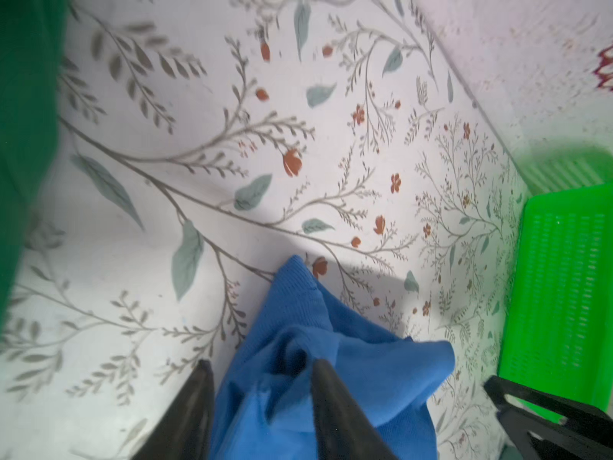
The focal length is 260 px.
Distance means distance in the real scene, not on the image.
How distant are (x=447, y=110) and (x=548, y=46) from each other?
0.116 m

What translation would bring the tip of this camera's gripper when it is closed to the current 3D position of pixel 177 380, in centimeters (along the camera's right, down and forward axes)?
(-5.5, 2.6, 3.8)

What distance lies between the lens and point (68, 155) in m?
0.093

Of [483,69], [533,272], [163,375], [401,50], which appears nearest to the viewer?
[163,375]

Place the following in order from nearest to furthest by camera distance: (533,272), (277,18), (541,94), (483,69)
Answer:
(277,18)
(483,69)
(541,94)
(533,272)

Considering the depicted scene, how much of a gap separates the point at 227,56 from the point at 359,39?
0.369ft

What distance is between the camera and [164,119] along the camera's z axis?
0.116 metres

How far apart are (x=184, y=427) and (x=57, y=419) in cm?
9.4

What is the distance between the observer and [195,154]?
127 mm

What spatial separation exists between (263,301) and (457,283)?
0.284 meters

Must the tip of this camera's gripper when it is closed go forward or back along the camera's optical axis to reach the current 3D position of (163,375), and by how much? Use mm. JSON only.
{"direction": "forward", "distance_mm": 34}

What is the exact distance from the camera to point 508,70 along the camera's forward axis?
1.112 ft

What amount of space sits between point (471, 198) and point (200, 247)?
34.0cm

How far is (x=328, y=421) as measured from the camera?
0.074 m

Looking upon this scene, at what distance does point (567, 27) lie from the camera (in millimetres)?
286

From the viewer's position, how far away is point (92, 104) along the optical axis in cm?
9.7

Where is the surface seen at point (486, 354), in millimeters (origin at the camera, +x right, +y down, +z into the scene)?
(269, 177, 444)

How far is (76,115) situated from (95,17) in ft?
0.130

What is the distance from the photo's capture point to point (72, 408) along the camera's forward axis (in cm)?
10.1

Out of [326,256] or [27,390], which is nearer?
[27,390]

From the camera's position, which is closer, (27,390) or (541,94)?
(27,390)

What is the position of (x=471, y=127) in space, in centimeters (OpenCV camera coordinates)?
(18.9, -11.2, 33.5)

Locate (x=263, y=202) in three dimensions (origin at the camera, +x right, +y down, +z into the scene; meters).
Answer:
(-0.028, -0.016, 0.157)

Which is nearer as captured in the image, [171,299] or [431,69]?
[171,299]

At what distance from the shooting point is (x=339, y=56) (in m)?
0.187

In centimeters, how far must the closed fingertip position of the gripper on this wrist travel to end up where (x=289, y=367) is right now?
4.1

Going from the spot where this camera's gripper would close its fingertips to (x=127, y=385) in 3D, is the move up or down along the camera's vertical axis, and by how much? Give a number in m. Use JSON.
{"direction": "down", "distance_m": 0.022}
